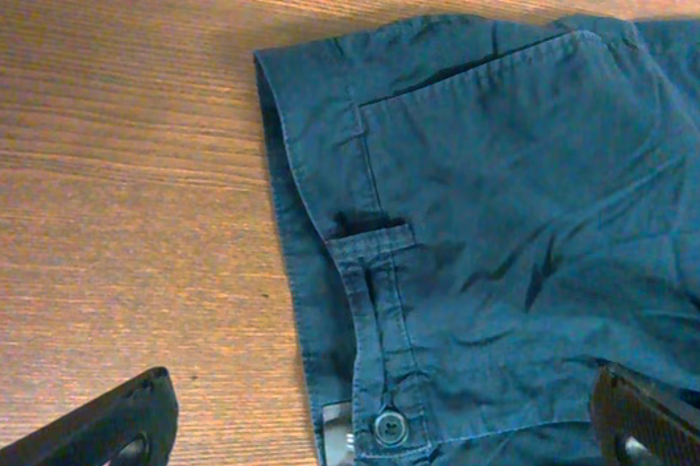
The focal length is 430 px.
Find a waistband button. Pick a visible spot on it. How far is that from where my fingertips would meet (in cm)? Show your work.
Where the fingertips would meet: at (382, 389), depth: about 9.5 cm
Waistband button: at (388, 427), depth: about 22.3 cm
Forward = object depth - fingertip depth = 22.3 - 9.5 = 12.8 cm
Right of the fingertips: about 0.2 cm
Down from the fingertips: about 6.5 cm
Total distance = sqrt(forward^2 + right^2 + down^2) = sqrt(12.8^2 + 0.2^2 + 6.5^2) = 14.4 cm
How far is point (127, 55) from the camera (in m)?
0.219
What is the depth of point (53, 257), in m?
0.206
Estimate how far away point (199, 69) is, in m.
0.225
